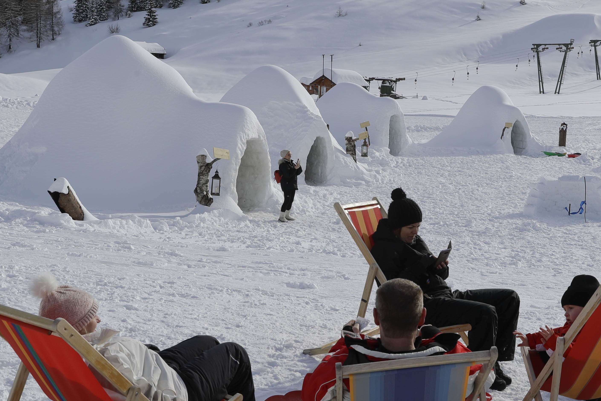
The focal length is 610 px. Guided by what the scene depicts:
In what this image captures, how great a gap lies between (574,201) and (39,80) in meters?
27.5

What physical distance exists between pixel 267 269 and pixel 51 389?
13.8ft

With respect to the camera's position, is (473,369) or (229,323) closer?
(473,369)

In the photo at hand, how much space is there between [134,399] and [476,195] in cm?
1095

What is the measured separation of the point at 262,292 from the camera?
564 centimetres

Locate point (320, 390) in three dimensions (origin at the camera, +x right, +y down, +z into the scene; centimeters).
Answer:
(9, 82, 266)

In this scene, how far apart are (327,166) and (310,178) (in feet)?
1.59

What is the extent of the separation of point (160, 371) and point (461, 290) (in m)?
3.20

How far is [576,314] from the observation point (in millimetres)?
2897

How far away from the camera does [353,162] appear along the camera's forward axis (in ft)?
48.7

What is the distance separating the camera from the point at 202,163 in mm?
9759

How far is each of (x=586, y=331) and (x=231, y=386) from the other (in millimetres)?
1604

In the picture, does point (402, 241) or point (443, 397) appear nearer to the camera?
point (443, 397)

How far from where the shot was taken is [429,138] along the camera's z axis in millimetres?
23746

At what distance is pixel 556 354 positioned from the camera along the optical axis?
2526mm

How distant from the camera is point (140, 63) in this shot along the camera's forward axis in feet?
36.5

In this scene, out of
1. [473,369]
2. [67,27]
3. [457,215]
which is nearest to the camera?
[473,369]

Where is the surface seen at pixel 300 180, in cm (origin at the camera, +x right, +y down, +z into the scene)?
(4, -45, 1403)

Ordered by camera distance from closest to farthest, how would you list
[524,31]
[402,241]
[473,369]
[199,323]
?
[473,369], [402,241], [199,323], [524,31]

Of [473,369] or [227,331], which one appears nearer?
[473,369]

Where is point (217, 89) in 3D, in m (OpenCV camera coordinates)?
(-5.07, -6.91, 39.28)

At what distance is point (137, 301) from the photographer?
5073 mm

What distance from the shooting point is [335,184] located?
14.0m
